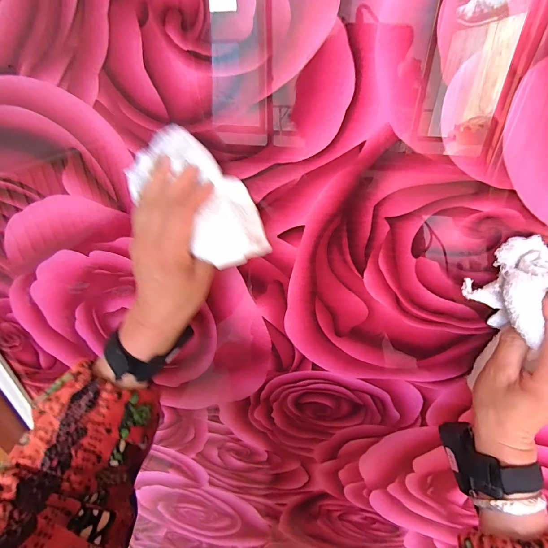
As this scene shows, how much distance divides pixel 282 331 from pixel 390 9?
0.32 meters

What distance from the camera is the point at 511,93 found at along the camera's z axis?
234 mm

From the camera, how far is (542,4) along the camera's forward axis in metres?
0.20

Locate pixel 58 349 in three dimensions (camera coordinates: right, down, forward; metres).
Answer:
(-0.360, 0.126, 0.543)

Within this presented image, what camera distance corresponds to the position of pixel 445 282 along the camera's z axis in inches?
12.86

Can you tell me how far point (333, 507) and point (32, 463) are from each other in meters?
0.56

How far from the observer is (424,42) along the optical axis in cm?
23.0

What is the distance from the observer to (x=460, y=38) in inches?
8.82

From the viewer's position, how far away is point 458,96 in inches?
9.58

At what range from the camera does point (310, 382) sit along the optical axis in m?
0.46

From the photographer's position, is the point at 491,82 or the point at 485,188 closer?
the point at 491,82

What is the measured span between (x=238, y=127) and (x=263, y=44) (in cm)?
6.3

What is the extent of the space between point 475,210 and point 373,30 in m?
0.17

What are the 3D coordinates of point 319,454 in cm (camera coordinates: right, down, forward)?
(7.6, 30.6, 54.9)

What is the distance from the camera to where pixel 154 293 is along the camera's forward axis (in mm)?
301

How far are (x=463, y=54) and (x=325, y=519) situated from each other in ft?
2.62

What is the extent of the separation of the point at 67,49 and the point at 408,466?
26.47 inches

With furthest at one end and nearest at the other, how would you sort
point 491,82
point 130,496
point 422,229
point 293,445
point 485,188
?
point 293,445, point 130,496, point 422,229, point 485,188, point 491,82

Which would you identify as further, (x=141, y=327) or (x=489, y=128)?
(x=141, y=327)

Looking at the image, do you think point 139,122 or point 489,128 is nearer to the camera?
point 489,128

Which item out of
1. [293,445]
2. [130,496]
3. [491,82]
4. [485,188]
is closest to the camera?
[491,82]

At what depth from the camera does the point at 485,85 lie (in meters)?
0.23

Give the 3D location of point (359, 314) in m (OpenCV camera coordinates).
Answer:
(0.097, 0.046, 0.370)
